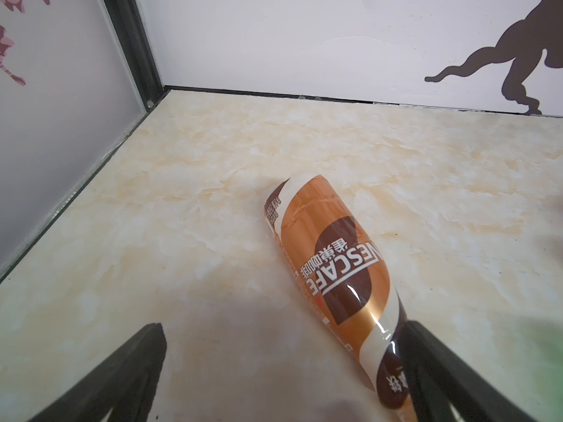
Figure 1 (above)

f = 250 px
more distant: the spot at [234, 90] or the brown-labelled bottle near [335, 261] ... spot at [234, 90]
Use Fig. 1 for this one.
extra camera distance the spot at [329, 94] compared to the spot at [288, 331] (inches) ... 9.4
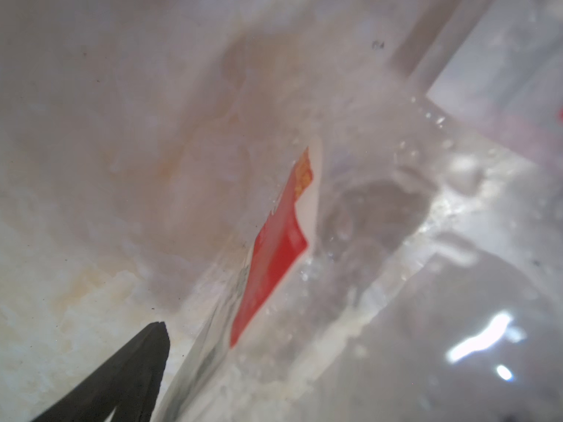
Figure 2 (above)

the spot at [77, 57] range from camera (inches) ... 3.3
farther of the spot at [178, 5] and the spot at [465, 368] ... spot at [465, 368]
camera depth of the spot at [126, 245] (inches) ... 4.6
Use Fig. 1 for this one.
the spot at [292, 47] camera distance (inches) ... 14.6
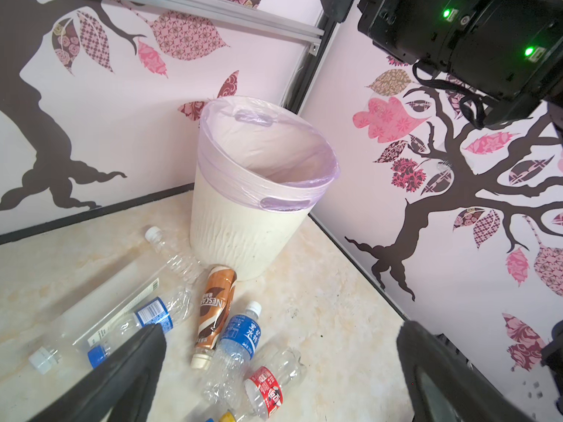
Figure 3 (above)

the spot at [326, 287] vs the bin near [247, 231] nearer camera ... bin near [247, 231]
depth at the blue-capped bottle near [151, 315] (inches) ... 16.2
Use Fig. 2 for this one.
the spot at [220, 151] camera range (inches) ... 3.6
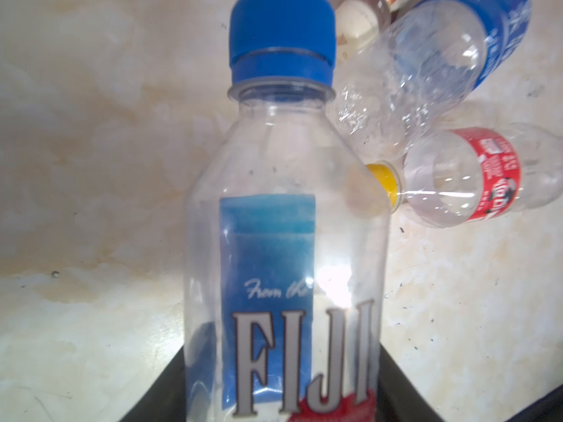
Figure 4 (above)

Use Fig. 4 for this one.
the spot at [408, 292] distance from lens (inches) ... 8.2
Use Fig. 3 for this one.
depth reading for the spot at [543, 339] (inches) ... 21.8
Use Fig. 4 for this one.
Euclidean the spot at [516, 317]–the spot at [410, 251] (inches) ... 5.8
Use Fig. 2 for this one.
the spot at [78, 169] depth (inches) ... 4.0
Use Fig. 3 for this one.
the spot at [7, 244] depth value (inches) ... 17.5
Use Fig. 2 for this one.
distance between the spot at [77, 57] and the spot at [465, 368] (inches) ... 7.8
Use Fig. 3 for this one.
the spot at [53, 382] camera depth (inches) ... 14.4
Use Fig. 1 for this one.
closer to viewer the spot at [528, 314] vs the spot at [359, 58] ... spot at [528, 314]
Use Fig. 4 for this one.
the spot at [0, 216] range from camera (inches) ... 5.0
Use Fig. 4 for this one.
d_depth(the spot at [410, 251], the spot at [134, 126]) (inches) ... 2.6
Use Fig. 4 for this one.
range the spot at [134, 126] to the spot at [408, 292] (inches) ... 9.0
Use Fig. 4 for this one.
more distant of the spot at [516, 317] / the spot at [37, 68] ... spot at [516, 317]
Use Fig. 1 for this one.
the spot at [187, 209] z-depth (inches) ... 9.5
